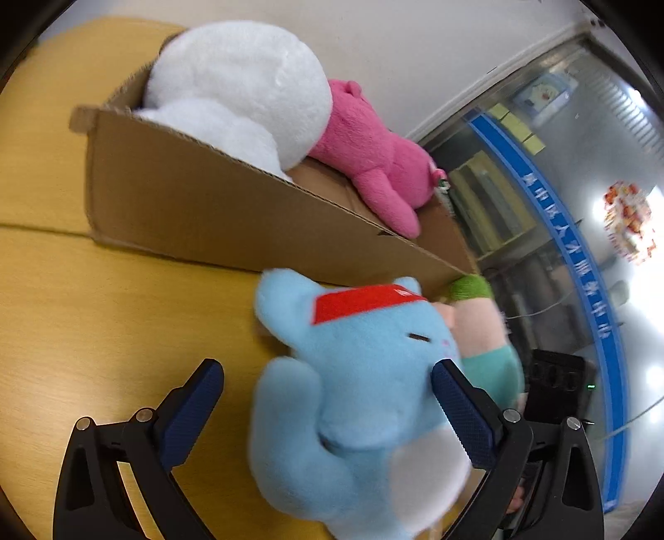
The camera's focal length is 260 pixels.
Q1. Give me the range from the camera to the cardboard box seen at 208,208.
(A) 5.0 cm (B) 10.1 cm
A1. (B)

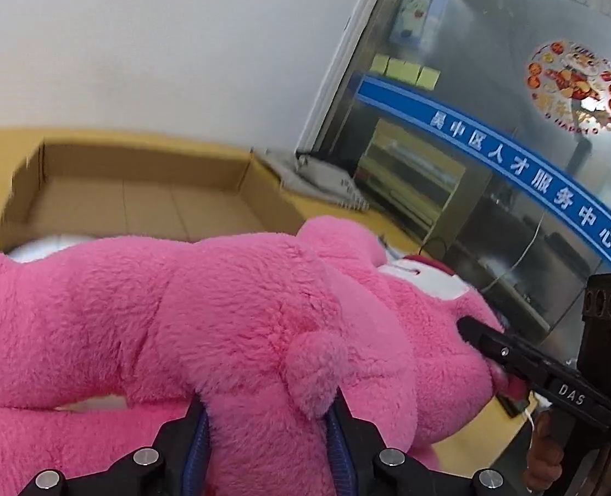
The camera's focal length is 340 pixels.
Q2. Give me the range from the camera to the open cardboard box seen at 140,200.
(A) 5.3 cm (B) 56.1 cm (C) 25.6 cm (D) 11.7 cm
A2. (B)

